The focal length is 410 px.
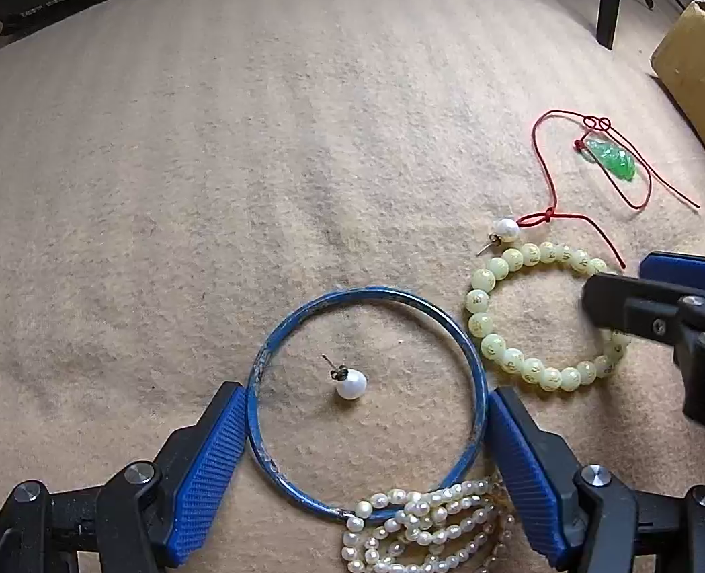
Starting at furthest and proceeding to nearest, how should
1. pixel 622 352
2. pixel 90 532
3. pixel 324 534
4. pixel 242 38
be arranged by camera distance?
pixel 242 38 > pixel 622 352 > pixel 324 534 > pixel 90 532

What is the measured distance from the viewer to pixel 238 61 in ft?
0.550

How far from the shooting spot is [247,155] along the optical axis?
0.482 ft

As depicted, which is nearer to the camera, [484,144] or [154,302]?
[154,302]

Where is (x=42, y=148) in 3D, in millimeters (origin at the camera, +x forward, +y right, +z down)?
(147, -147, -64)

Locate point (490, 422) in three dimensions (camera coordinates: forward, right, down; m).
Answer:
(0.110, 0.040, 0.039)

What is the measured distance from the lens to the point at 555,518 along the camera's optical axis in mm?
64

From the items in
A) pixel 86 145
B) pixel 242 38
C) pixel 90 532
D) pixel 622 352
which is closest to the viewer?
pixel 90 532

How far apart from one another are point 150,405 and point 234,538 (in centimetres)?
4.8

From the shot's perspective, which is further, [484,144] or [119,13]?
[119,13]

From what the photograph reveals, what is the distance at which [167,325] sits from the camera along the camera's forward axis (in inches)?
4.83

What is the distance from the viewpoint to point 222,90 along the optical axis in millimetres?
160

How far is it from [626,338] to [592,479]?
0.079 meters

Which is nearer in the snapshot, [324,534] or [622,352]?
[324,534]

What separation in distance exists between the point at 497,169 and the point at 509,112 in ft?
0.120

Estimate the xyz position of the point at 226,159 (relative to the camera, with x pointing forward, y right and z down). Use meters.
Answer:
(0.146, -0.048, -0.048)

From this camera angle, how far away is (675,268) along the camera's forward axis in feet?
0.379

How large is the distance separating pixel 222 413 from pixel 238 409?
10mm

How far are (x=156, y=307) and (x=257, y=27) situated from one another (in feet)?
0.494

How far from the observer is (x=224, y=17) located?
182 millimetres

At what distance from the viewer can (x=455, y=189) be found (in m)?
0.145

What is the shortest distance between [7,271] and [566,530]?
0.199 meters

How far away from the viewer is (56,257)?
0.421ft
